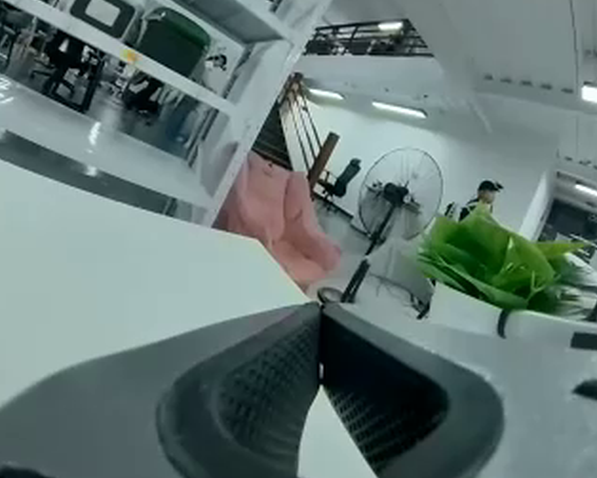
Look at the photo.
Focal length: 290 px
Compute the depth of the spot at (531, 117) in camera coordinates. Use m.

Roughly 2.812m

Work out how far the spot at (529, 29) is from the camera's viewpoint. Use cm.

Roughly 154.1cm

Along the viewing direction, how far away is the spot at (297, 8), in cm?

Roughly 128.4cm

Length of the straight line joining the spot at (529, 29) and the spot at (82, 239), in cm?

Roughly 303.2cm

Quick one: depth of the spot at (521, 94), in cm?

Roughly 230.9cm

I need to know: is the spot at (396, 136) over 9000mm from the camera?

No

